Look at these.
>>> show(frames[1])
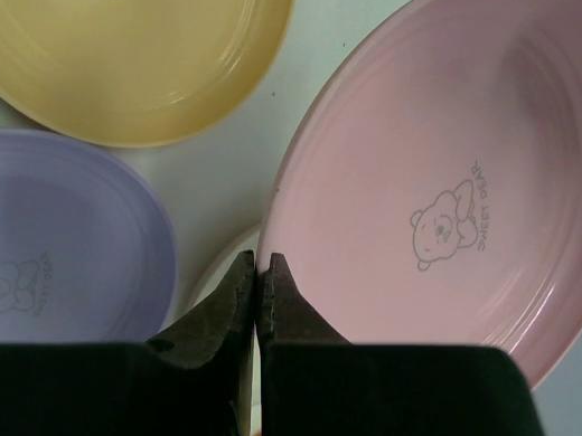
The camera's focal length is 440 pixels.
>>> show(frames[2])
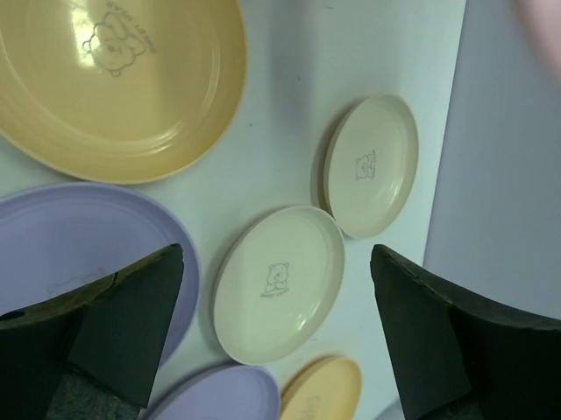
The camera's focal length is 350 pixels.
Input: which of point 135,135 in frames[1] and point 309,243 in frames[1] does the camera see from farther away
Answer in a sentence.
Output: Of point 135,135 in frames[1] and point 309,243 in frames[1], the one farther from the camera is point 135,135 in frames[1].
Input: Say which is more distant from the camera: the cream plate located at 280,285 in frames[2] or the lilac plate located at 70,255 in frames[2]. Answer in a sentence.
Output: When the cream plate located at 280,285 in frames[2] and the lilac plate located at 70,255 in frames[2] are compared by camera distance, the farther is the cream plate.
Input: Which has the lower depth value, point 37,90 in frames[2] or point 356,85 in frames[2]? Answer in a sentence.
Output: Between point 356,85 in frames[2] and point 37,90 in frames[2], the nearer to the camera turns out to be point 37,90 in frames[2].
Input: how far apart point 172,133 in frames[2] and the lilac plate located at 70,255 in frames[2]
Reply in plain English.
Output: Straight-line distance, point 172,133 in frames[2] to the lilac plate located at 70,255 in frames[2]: 12.5 cm.
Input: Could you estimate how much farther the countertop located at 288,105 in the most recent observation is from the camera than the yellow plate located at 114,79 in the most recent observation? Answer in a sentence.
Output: Compared with the yellow plate located at 114,79 in the most recent observation, the countertop located at 288,105 in the most recent observation is farther from the lens by 11.3 cm.
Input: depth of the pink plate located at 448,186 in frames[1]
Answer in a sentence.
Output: The pink plate located at 448,186 in frames[1] sits 18.1 cm from the camera.
